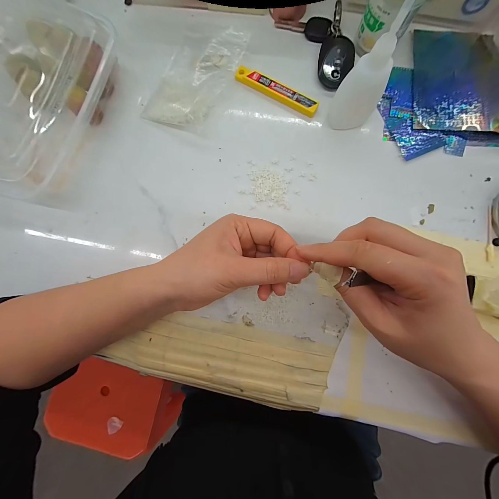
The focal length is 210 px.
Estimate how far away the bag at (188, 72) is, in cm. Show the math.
Edge pixels: (228, 28), (173, 126)
Actual size ≈ 12.8 cm
Apparent size = √((228 - 173)² + (126 - 28)²) = 112 px
Distance from the camera = focal length · actual size / apparent size = 210 · 12.8 / 112 = 24.0 cm
